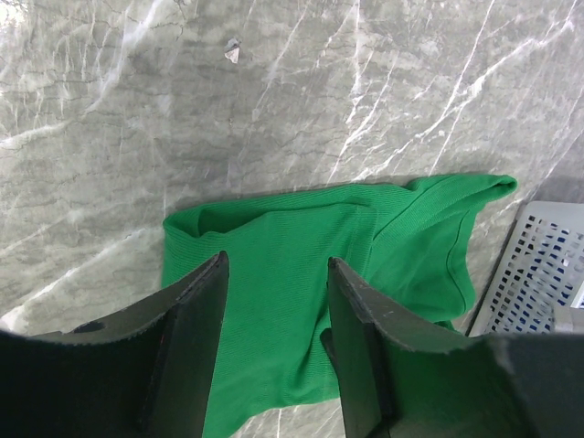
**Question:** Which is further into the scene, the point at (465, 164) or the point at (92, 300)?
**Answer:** The point at (465, 164).

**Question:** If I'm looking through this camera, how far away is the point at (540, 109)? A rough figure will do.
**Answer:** Approx. 39 centimeters.

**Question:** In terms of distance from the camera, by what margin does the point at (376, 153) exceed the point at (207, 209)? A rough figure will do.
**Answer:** Approx. 7 centimeters.

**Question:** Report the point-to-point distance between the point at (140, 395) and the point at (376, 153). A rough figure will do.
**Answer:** Approx. 25 centimeters.

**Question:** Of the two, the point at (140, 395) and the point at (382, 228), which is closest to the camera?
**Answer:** The point at (140, 395).

